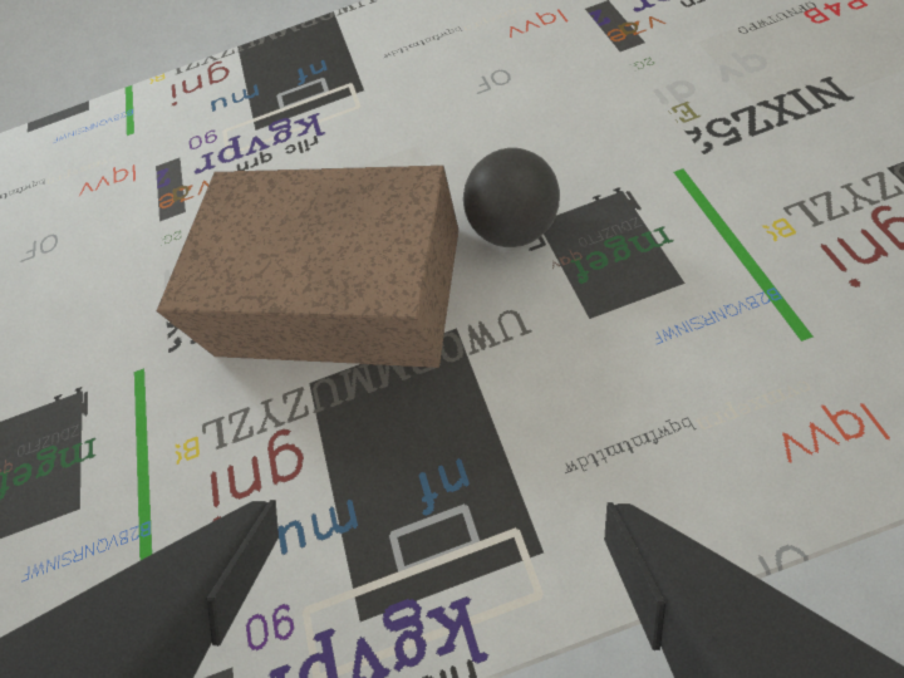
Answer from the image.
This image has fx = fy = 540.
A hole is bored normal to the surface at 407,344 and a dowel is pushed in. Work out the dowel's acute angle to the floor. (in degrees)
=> 0 degrees
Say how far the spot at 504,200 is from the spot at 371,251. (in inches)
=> 3.0 inches
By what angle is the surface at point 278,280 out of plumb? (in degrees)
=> 90 degrees
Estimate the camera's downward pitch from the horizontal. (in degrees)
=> 61 degrees
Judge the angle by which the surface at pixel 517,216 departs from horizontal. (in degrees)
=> 63 degrees
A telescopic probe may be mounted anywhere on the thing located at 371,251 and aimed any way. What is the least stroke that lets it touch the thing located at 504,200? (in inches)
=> 0.3 inches
